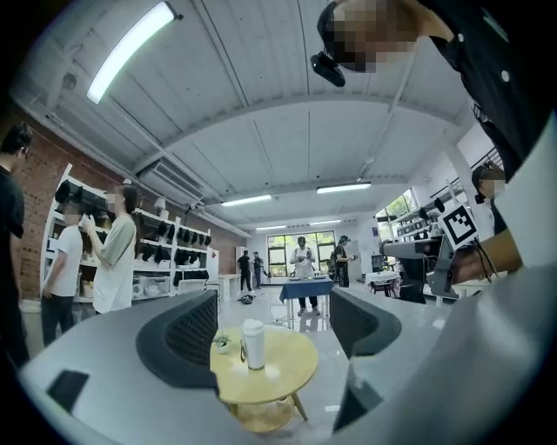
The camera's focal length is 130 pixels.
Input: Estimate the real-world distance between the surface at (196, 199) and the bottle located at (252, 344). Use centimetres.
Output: about 317.2 centimetres
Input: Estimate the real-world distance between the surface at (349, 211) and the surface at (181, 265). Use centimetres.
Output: about 518.6 centimetres
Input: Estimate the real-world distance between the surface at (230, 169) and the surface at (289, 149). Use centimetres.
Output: about 122.9 centimetres
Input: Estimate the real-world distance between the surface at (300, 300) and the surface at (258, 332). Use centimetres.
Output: about 259.6 centimetres
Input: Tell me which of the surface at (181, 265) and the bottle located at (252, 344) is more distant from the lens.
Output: the surface at (181, 265)
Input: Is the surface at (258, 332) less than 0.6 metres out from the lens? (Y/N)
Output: Y
